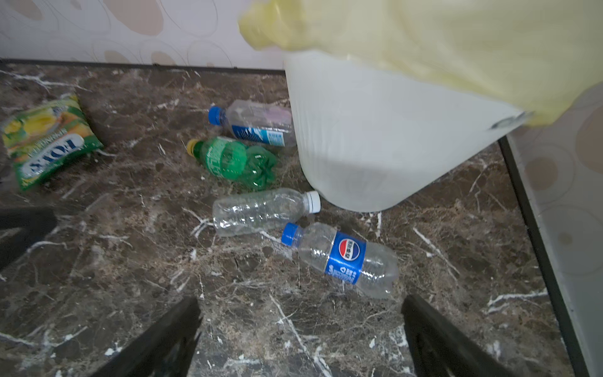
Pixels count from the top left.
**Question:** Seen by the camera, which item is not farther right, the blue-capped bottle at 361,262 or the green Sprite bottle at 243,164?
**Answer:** The green Sprite bottle.

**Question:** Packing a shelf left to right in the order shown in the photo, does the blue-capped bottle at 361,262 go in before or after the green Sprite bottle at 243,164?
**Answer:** After.

